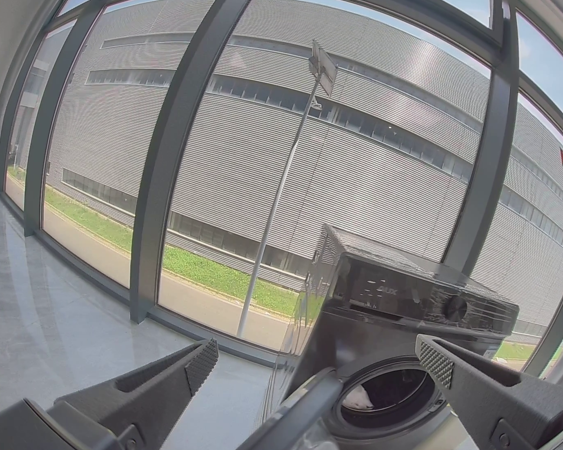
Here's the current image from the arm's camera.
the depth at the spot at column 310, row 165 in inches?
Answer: approx. 36.0 inches
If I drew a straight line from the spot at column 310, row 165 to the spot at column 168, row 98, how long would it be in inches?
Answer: approx. 27.4 inches
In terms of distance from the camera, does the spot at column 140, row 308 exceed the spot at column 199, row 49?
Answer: yes
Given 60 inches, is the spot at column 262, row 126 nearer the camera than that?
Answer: yes
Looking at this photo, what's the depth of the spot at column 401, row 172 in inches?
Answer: approx. 33.4 inches
